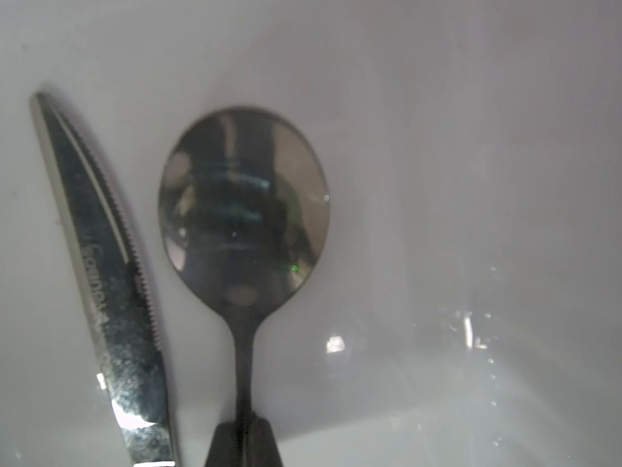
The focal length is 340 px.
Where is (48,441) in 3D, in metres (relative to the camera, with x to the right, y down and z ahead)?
(-0.075, 0.056, 0.082)

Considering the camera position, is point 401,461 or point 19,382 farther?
point 401,461

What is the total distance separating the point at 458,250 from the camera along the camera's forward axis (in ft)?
0.302

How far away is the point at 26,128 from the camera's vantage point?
61mm

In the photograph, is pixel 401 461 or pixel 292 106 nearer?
pixel 292 106

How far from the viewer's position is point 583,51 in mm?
84

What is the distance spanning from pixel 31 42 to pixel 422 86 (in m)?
0.081

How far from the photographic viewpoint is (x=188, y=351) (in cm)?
8.2

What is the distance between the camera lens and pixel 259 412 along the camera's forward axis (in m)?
0.093

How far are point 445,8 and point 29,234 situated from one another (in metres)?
0.100

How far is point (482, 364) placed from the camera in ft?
0.343

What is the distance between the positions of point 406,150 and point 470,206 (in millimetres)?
21

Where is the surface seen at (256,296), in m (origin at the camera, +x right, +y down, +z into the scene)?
(-0.013, 0.014, 0.080)

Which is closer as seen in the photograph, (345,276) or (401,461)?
(345,276)

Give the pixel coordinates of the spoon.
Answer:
(243, 199)

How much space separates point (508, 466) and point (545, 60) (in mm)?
107

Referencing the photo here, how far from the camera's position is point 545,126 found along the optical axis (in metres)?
0.087

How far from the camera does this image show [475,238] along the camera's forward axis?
9.2 centimetres
